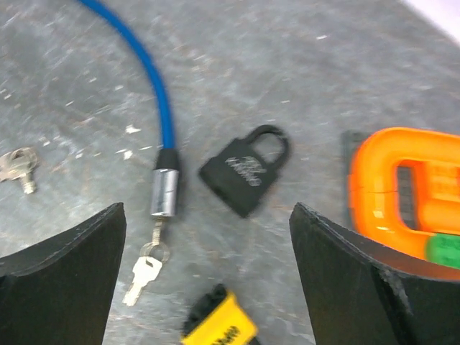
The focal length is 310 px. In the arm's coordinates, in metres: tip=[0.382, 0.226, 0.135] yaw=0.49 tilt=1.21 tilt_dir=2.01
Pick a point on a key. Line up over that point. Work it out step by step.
Key: at (148, 266)
Spot straight below the gripper: (190, 238)
Offset right in the picture ≈ -0.034 m
Offset up in the picture ≈ -0.024 m
Picture right, in the arm's axes = (cos(yaw), sin(yaw)) = (cos(0.49), sin(0.49)) = (0.882, 0.471)
Picture up, in the arm's axes = (-sin(yaw), cos(yaw)) = (-0.471, 0.882)
Move = offset right · picture right + offset up · picture up = -0.034 · (0.882, 0.471) + (-0.024) · (-0.471, 0.882) = (-0.019, -0.037) m
Target = tip + move = (0.382, 0.226) + (-0.019, -0.037) = (0.363, 0.189) m
Distance to move = √((-0.019)² + (-0.037)²) = 0.042 m
Lined up already (within 0.02 m)? 0.042 ≥ 0.02, so no
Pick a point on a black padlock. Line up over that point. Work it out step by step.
Black padlock: at (238, 175)
Spot straight below the gripper: (190, 238)
Offset right in the picture ≈ 0.037 m
Offset up in the picture ≈ 0.048 m
Picture right, in the arm's axes = (cos(yaw), sin(yaw)) = (cos(0.49), sin(0.49)) = (0.882, 0.471)
Picture up, in the arm's axes = (-sin(yaw), cos(yaw)) = (-0.471, 0.882)
Move = offset right · picture right + offset up · picture up = 0.037 · (0.882, 0.471) + 0.048 · (-0.471, 0.882) = (0.010, 0.060) m
Target = tip + move = (0.382, 0.226) + (0.010, 0.060) = (0.392, 0.286) m
Distance to move = √(0.010² + 0.060²) = 0.061 m
Lined up already (within 0.02 m)? 0.061 ≥ 0.02, so no
